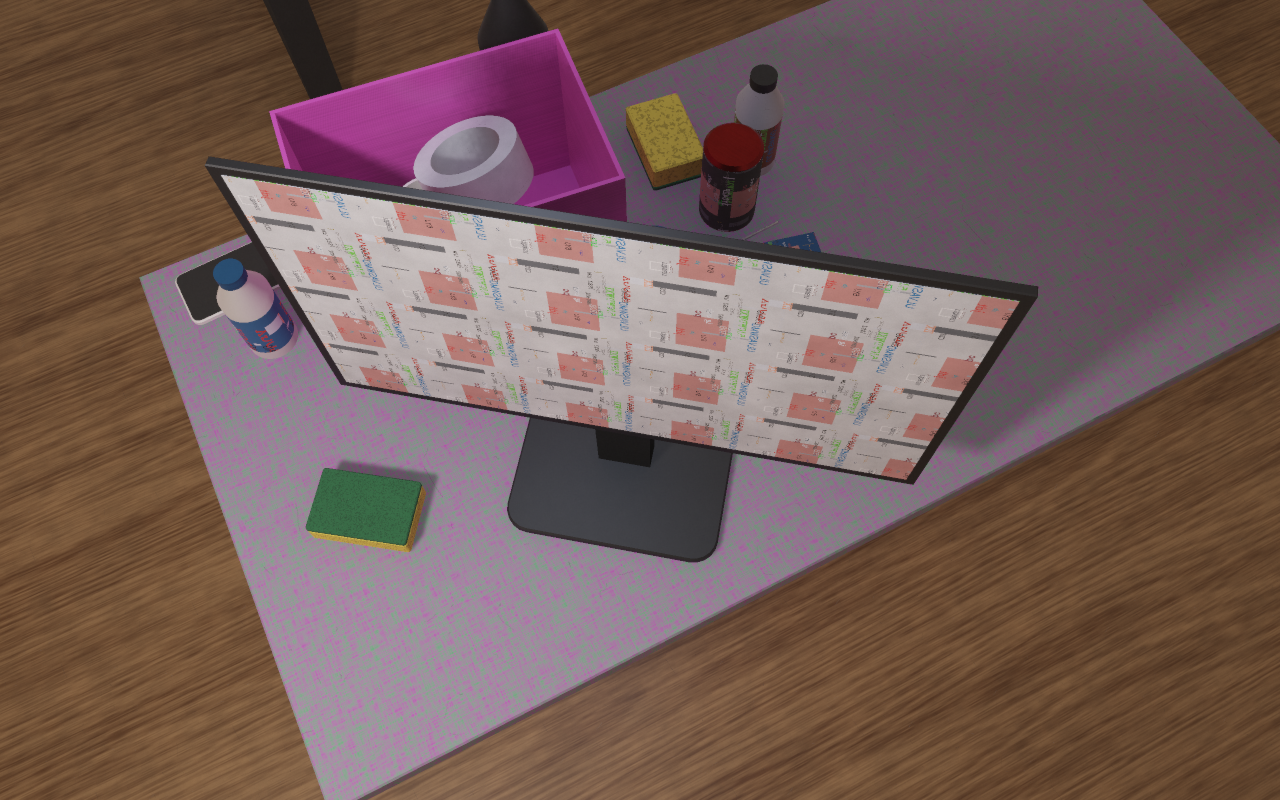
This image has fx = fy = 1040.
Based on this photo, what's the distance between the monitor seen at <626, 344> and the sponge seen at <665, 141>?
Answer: 484 mm
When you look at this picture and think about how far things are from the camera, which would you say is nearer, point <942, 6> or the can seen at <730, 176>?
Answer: the can seen at <730, 176>
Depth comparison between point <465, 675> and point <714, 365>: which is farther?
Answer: point <465, 675>
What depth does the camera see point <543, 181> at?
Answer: 1253 mm
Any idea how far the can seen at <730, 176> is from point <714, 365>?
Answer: 365 mm
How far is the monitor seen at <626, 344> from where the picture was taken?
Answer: 827 mm
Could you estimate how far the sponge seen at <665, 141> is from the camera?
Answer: 1232 mm
